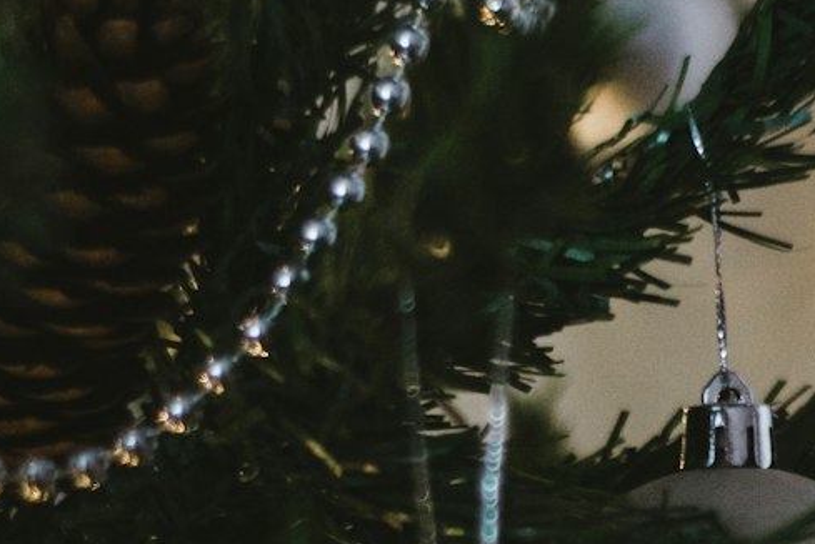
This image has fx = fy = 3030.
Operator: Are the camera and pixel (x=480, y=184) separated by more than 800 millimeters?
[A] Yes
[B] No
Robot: B
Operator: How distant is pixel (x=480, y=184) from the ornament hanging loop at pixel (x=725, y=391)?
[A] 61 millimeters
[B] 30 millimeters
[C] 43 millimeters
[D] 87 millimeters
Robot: D
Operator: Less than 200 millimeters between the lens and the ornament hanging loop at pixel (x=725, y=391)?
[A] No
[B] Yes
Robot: A
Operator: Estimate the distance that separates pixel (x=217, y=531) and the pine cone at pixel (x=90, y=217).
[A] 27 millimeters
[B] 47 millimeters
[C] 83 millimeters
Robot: B
